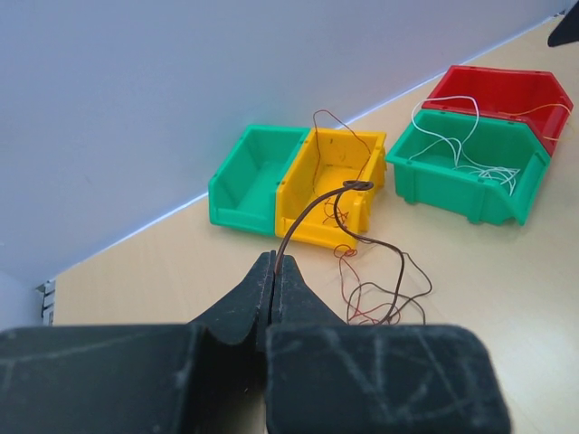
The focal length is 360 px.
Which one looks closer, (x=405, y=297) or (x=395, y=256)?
(x=405, y=297)

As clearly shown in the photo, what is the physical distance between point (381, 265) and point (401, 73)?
1.315ft

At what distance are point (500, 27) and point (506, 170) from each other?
15.01 inches

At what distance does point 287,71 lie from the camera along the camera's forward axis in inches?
22.55

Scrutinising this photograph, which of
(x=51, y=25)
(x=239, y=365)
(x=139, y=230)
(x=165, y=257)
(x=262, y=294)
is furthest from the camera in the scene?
(x=139, y=230)

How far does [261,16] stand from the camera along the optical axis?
1.649 ft

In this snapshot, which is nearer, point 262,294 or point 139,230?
point 262,294

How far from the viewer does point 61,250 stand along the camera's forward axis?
617 millimetres

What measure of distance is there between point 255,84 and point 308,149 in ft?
0.464

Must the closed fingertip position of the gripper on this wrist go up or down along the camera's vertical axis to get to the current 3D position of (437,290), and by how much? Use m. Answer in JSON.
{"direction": "down", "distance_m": 0.067}

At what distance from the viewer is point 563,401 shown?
1.073ft

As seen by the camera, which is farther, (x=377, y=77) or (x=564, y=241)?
(x=377, y=77)

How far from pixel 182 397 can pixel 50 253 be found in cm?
71.2

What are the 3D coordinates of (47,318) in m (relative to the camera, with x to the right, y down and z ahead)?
(-0.413, 0.163, 0.591)

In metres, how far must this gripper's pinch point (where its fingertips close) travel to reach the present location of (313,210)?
0.405

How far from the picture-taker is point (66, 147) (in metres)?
0.511

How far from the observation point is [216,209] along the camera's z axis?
0.554 metres

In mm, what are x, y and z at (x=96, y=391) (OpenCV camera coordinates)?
(-17, 15, 30)

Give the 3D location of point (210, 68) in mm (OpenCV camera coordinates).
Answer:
(-121, -228, 521)

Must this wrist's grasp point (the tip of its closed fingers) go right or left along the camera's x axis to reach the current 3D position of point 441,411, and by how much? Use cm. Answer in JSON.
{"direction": "right", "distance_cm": 1.8}

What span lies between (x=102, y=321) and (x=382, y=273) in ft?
1.378

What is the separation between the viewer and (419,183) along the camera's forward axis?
1.568 ft

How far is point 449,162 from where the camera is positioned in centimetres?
54.1

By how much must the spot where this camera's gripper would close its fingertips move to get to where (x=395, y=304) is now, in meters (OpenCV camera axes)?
(0.132, 0.084, 0.279)

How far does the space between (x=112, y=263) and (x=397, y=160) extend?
0.496 m

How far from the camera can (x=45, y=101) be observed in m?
0.464

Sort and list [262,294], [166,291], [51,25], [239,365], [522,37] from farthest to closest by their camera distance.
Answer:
1. [522,37]
2. [166,291]
3. [51,25]
4. [262,294]
5. [239,365]
